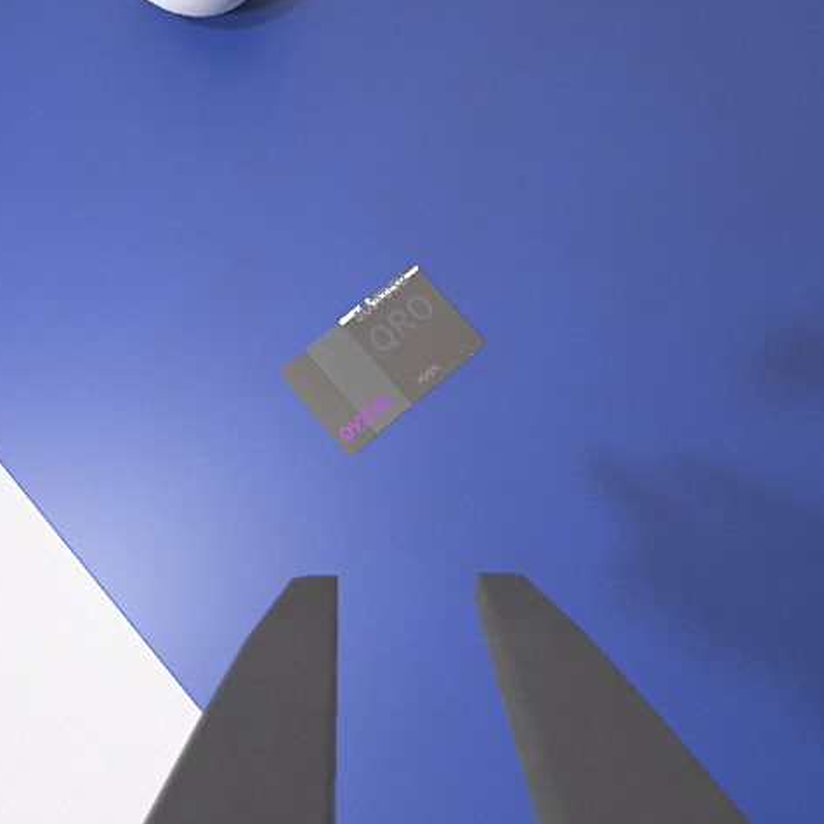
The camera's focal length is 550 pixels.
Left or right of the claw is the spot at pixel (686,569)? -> right
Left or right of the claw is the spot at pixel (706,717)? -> right
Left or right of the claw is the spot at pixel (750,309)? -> right
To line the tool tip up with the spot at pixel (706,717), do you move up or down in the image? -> down
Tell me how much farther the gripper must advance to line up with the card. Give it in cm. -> 18.2
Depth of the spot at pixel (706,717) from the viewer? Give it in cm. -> 24.2
